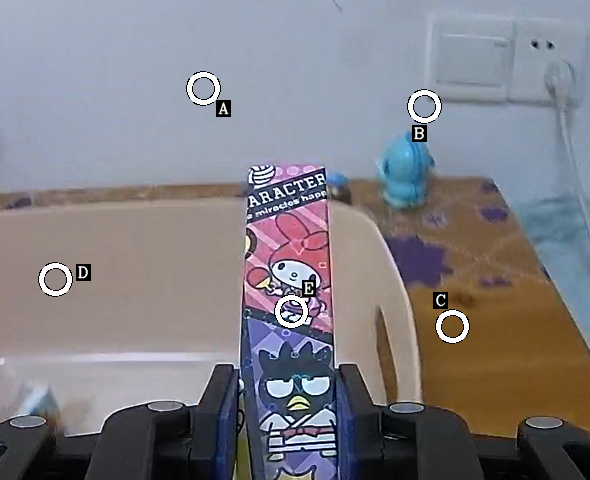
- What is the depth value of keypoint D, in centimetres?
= 39.4
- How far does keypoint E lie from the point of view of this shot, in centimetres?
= 14.3
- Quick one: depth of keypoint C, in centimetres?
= 45.6
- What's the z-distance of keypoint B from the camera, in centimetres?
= 62.7
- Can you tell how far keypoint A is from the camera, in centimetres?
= 61.1
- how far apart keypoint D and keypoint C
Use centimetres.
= 28.4
